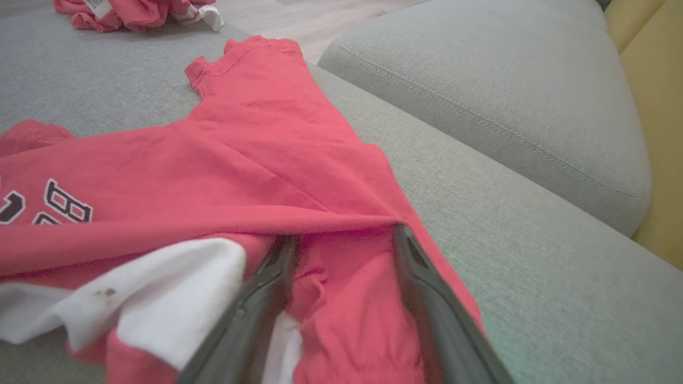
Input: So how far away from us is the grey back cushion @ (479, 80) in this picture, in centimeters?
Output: about 39.6 centimeters
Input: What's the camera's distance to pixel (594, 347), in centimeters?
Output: about 13.1 centimeters
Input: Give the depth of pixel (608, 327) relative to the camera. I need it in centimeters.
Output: about 14.1 centimeters
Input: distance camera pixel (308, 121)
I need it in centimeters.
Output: about 18.5 centimeters
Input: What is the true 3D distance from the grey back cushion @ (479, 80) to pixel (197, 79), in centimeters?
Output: about 38.8 centimeters
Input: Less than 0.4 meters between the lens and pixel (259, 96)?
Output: yes
